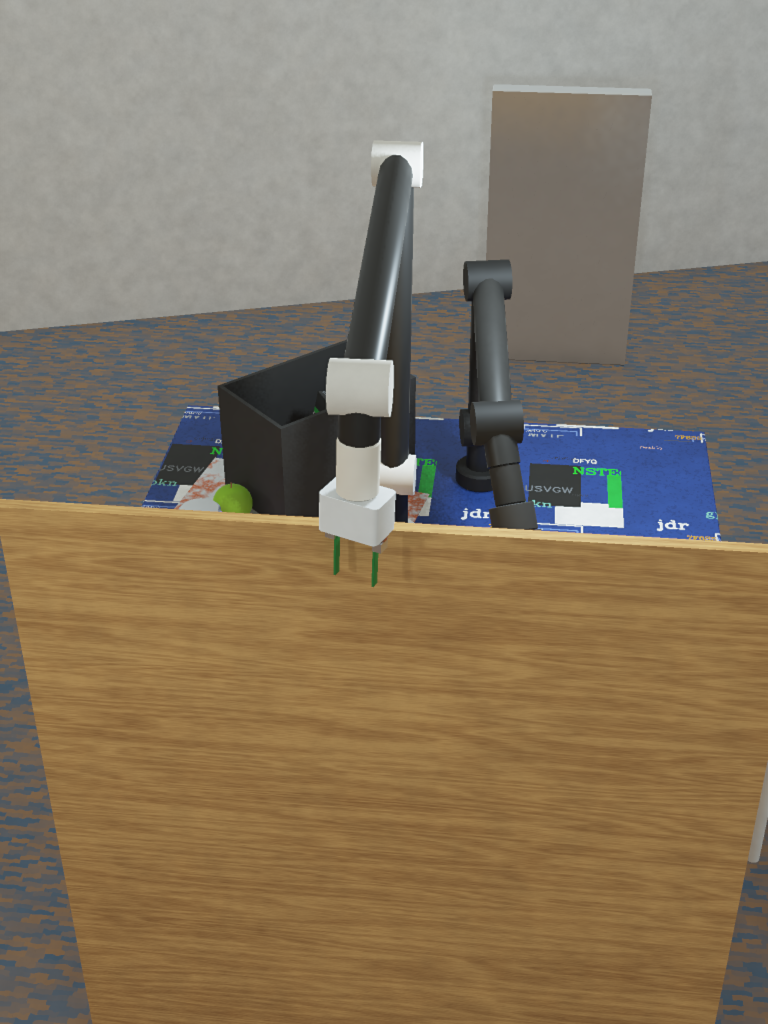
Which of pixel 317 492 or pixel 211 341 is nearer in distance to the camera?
pixel 317 492

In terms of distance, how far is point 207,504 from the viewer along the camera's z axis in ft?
7.94

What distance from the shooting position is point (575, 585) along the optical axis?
6.159 ft

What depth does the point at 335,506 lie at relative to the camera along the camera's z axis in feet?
5.89

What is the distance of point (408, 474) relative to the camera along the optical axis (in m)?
2.39

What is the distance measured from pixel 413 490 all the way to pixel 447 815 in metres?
0.57

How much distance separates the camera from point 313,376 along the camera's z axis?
8.769ft

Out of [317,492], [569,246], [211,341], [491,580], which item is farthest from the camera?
[211,341]

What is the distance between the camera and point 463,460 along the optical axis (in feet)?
8.79

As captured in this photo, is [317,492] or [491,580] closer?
[491,580]

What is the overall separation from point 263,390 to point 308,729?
0.77 meters

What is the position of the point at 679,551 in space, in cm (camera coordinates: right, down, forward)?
(38.4, 5.1, 182.9)

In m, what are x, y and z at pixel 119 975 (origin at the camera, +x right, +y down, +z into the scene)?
(-0.460, 0.805, 2.445)

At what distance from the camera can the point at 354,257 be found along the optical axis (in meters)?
5.24

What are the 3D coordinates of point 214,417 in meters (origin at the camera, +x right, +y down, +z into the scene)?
(-0.348, -0.194, 2.891)

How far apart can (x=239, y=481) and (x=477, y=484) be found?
0.44 m

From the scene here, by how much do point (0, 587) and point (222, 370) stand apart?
1339 millimetres

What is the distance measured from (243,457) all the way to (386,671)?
70.3 cm

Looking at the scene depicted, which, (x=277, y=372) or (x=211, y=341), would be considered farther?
(x=211, y=341)

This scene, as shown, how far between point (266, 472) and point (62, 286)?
2.83m

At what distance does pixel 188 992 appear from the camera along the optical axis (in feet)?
8.04

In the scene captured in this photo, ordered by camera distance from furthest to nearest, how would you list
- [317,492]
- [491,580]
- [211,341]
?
[211,341] → [317,492] → [491,580]

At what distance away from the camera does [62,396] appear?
4.71 metres
